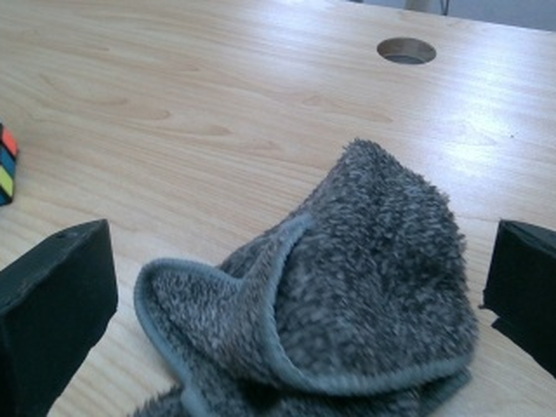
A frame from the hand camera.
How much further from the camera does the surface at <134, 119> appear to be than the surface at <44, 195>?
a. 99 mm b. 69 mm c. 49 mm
c.

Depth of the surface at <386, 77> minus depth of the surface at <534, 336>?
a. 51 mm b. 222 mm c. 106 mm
b.

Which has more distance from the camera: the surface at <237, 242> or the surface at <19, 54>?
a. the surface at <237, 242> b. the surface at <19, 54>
b.

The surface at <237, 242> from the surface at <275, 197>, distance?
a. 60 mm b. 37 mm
b.

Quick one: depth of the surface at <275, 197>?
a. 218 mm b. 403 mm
a.

